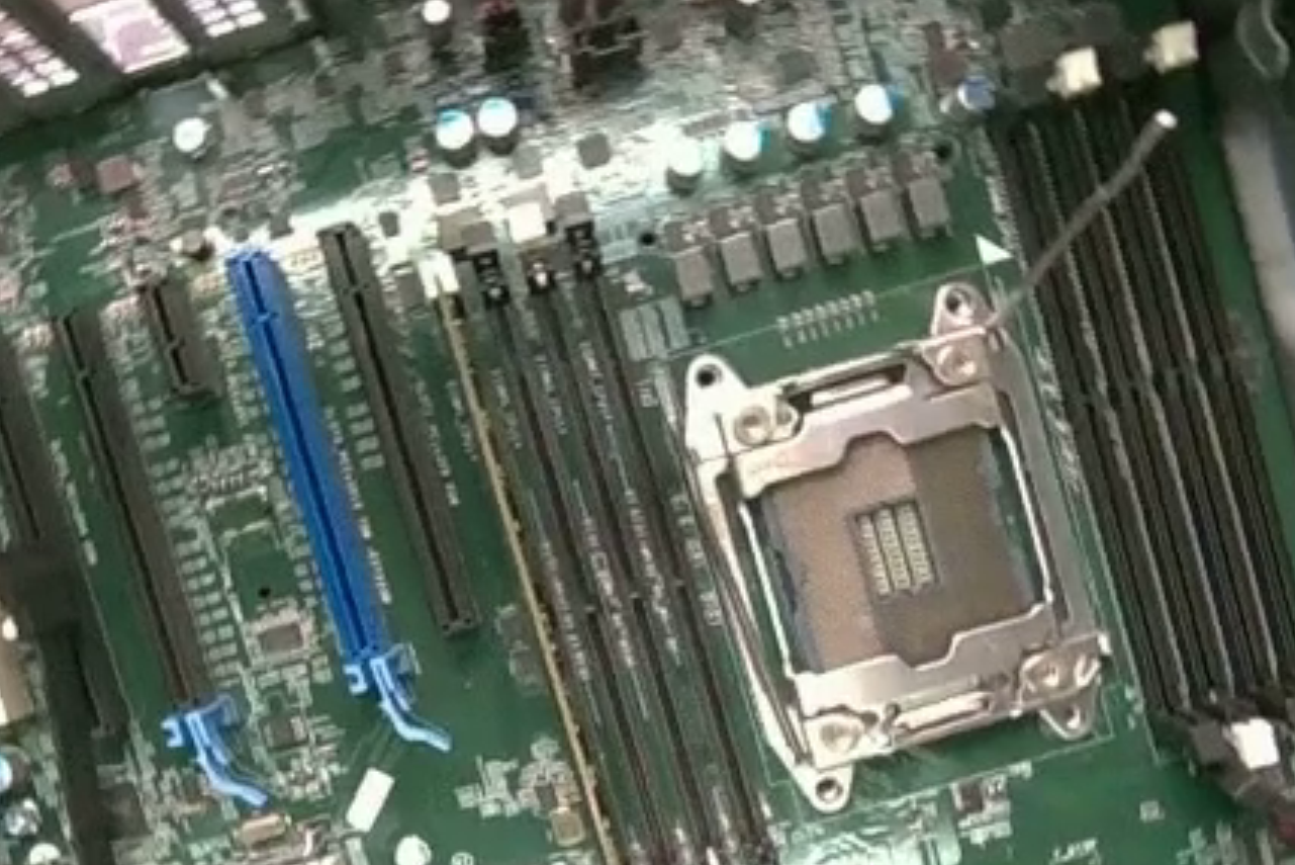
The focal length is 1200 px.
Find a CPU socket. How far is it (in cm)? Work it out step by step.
Location: (884, 508)
Edges: (841, 366), (947, 736)
Size in the image = sqrt((947 - 841)^2 + (736 - 366)^2) = 385 px
True size: about 8.4 cm
Distance = focal length * true size / size in the image = 1200 * 8.4 / 385 = 26.2 cm
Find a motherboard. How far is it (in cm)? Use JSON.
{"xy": [580, 462], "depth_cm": 26.2}
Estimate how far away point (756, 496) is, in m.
0.260
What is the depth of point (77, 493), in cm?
26.6
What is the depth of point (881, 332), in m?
0.260
